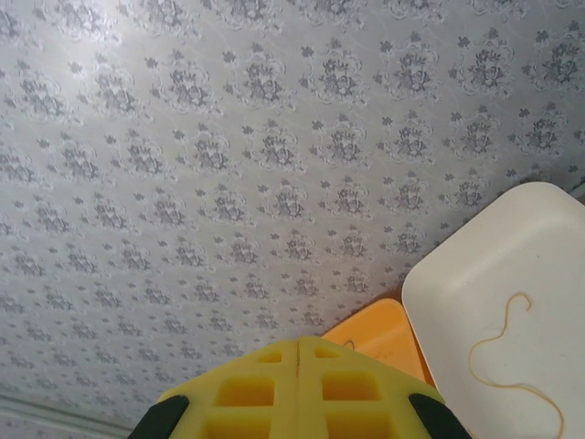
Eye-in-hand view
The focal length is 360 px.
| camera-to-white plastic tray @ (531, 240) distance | 0.50m. |
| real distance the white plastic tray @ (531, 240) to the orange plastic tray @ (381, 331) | 0.27m. |
